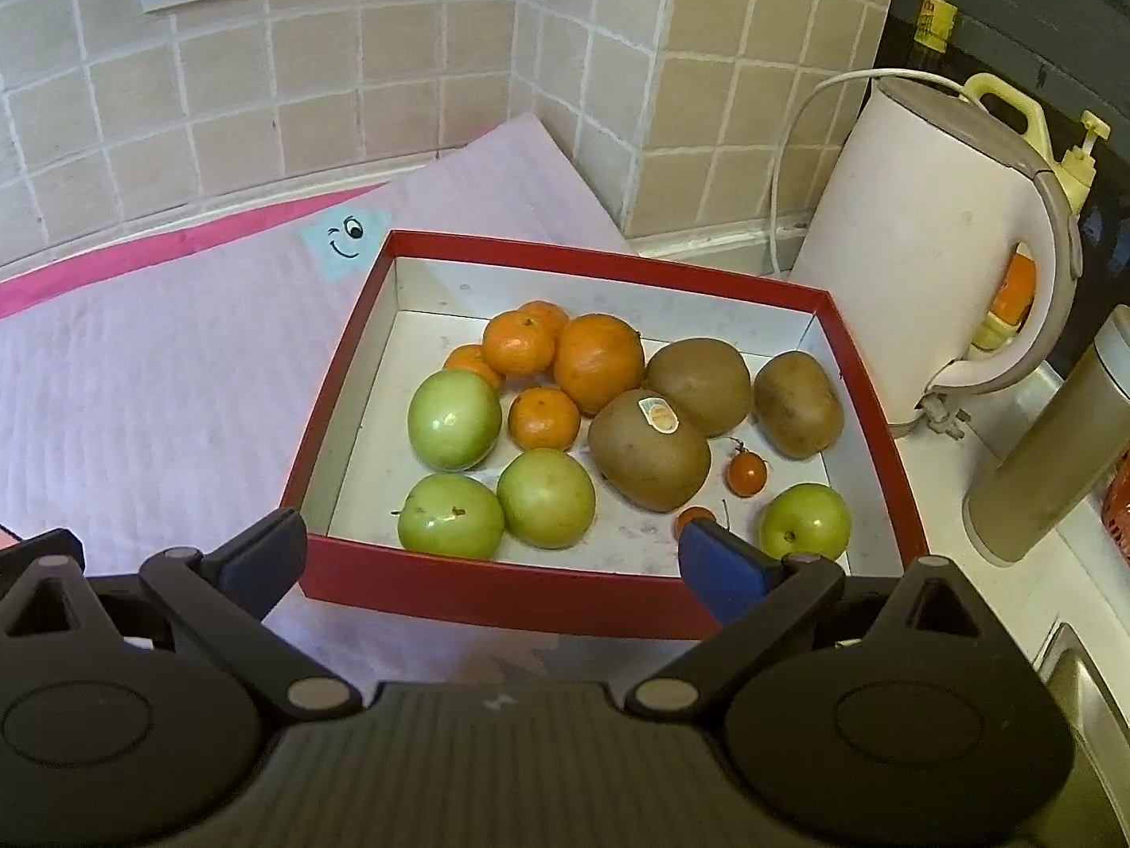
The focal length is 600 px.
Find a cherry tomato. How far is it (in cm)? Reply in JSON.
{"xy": [747, 472], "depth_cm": 31.8}
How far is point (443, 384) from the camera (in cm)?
31.0
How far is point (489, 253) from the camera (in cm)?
37.9
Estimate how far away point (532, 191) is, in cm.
45.5
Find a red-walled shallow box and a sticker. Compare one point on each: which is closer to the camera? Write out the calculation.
Red-walled shallow box: pixel (434, 289), depth: about 40.2 cm
Sticker: pixel (344, 238), depth: about 45.5 cm
Depths: 40.2 < 45.5
Answer: red-walled shallow box
